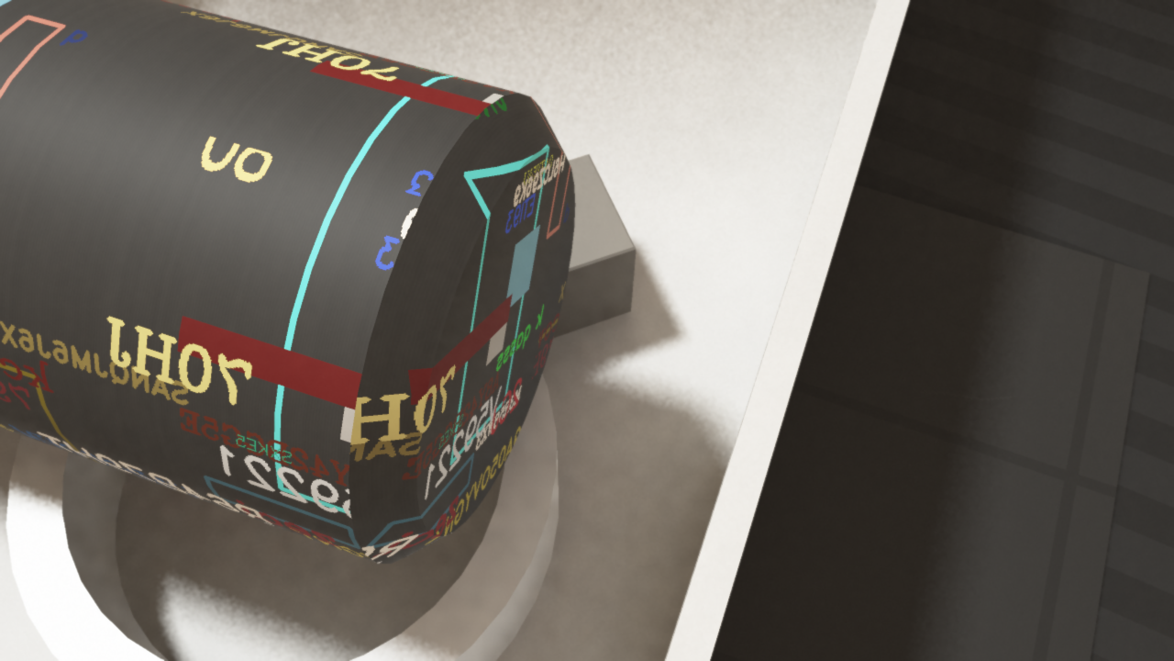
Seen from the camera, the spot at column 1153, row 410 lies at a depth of 22.3 cm.
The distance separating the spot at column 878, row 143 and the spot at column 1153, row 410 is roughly 8.4 cm.
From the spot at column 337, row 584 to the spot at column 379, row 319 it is 9.5 cm.
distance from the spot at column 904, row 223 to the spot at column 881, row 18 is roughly 8.0 cm
